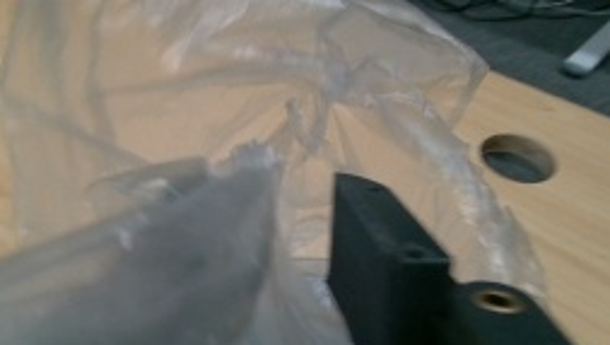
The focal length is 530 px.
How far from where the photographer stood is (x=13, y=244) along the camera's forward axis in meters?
0.302

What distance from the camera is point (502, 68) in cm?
164.5

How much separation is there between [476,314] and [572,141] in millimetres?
378

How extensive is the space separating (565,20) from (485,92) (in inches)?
64.53

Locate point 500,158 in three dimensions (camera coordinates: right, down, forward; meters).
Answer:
(0.133, -0.010, 0.389)

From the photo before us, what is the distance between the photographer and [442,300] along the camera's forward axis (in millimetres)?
75

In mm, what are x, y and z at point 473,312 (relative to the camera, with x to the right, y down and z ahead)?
(21, 18, 69)

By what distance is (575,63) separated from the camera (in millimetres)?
1644

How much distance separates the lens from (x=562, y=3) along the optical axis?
1935 millimetres

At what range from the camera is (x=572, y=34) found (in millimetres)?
1798

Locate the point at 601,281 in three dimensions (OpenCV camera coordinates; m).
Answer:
(0.165, 0.062, 0.321)

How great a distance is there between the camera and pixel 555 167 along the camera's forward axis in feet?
1.263

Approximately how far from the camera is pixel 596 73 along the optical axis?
5.427 feet

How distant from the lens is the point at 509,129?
1.348 feet
